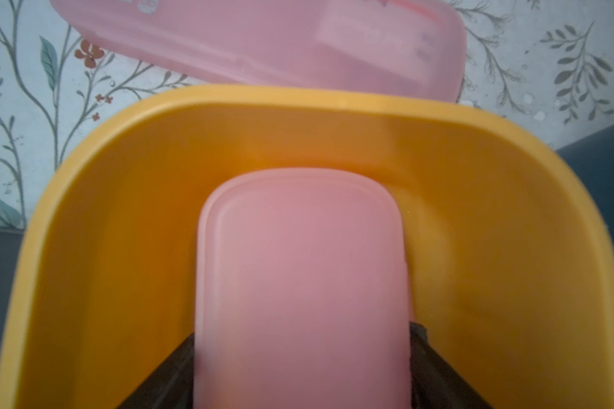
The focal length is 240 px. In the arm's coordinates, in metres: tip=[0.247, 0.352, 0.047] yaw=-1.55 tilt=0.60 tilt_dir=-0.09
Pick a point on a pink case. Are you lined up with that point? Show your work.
Pink case: at (387, 44)
Spot straight below the gripper: (299, 319)
Error right in the picture ≈ 0.045 m
Error up in the picture ≈ 0.138 m
Picture right, in the arm's axes = (cos(yaw), sin(yaw)) = (cos(-1.55), sin(-1.55)) = (0.021, -1.000)
Picture up, in the arm's axes = (-sin(yaw), cos(yaw)) = (1.000, 0.021)
Move = error right × picture right + error up × picture up = 0.045 × (0.021, -1.000) + 0.138 × (1.000, 0.021) = (0.139, -0.042) m
New position = tip + move = (0.247, 0.352) + (0.139, -0.042) = (0.386, 0.310) m
Distance to move = √(0.139² + (-0.042)²) = 0.145 m
Lined up (within 0.02 m)? 0.145 ≥ 0.02, so no
